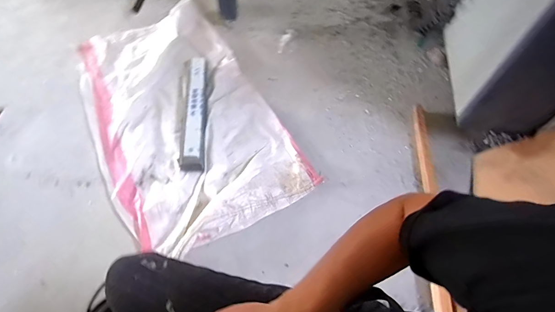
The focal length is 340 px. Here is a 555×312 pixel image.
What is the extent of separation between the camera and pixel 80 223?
1.091m

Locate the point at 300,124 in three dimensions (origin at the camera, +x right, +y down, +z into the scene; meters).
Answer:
(0.086, -0.120, 1.269)

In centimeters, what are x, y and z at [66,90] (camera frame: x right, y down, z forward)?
(-86.1, -26.7, 133.6)

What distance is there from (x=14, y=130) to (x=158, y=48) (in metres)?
0.631

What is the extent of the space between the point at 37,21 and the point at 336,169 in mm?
1503

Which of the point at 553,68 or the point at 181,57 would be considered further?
the point at 181,57

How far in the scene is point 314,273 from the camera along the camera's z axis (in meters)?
0.400

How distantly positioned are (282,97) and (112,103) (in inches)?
26.33

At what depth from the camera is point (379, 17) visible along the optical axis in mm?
1619

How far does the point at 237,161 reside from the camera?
118.7 centimetres

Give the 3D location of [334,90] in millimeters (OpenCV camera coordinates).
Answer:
(231, -267, 1368)

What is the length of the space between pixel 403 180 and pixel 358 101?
36.5 cm

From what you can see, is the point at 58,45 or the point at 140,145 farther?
the point at 58,45

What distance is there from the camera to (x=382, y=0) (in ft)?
5.461

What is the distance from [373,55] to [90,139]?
1.223 m

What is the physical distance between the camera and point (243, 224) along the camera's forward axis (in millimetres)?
1077

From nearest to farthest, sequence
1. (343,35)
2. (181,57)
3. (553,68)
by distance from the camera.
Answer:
(553,68), (181,57), (343,35)

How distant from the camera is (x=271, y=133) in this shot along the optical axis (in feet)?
4.106

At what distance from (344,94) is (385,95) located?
171 millimetres

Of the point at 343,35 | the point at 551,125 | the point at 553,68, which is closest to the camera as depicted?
the point at 553,68

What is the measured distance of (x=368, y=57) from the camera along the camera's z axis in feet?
4.908

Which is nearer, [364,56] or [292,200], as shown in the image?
[292,200]

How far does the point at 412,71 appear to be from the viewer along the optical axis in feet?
4.692
